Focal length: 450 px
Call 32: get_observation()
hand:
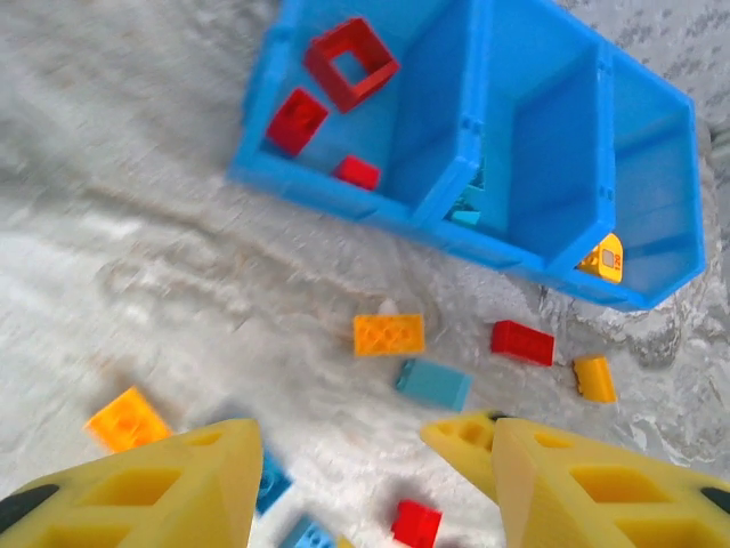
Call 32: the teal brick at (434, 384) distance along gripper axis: 8.9 inches
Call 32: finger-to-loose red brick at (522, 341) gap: 14.8 inches
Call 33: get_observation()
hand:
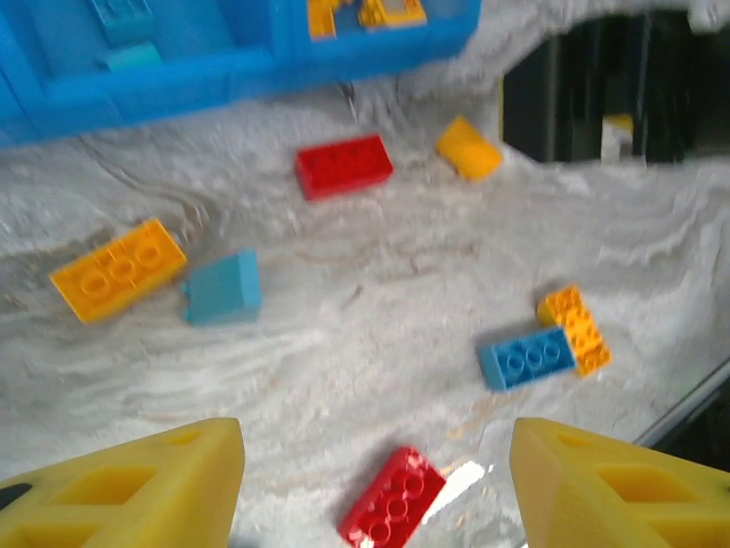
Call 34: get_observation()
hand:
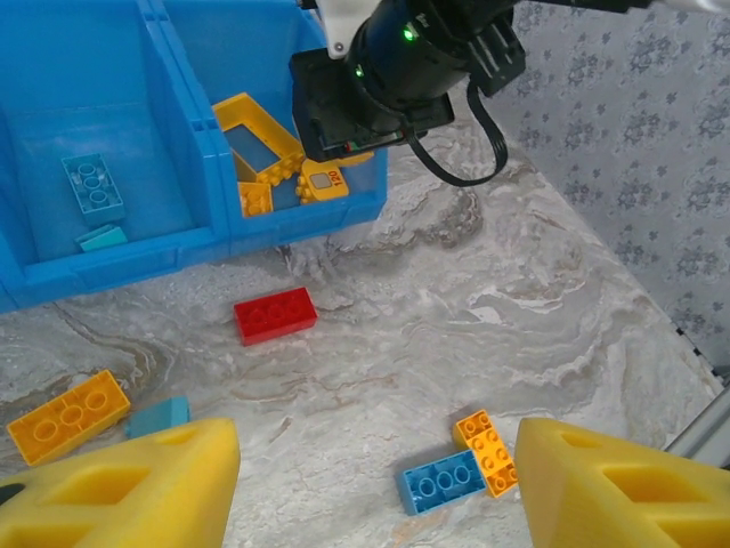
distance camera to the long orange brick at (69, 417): 11.6 inches
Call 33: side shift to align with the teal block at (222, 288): left: 3.4 inches
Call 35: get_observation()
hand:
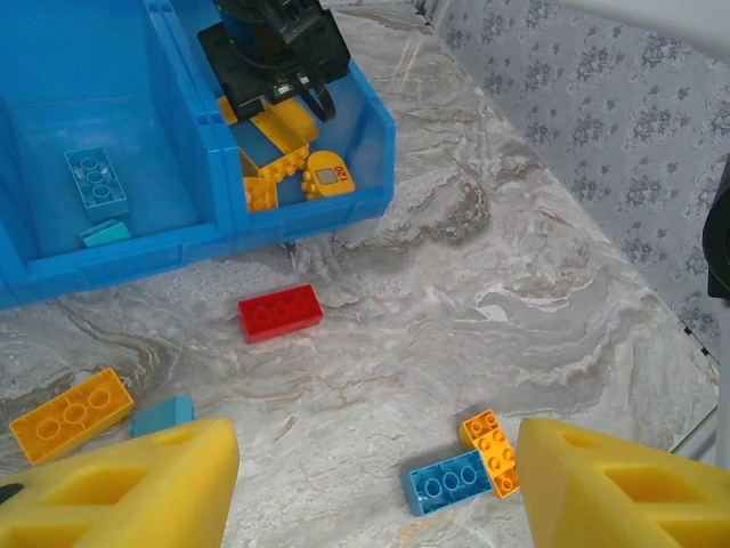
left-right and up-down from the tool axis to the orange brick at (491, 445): right: 3.7 inches, down: 8.3 inches
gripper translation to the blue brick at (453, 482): right: 2.4 inches, down: 8.7 inches, forward: 6.8 inches
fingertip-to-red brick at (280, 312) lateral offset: left: 3.1 inches
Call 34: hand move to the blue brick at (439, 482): right: 2.0 inches, down: 9.0 inches, forward: 7.0 inches
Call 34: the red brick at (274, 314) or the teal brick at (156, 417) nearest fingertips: the teal brick
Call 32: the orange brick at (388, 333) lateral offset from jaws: right: 0.4 inches
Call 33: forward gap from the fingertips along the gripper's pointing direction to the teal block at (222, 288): 6.0 inches
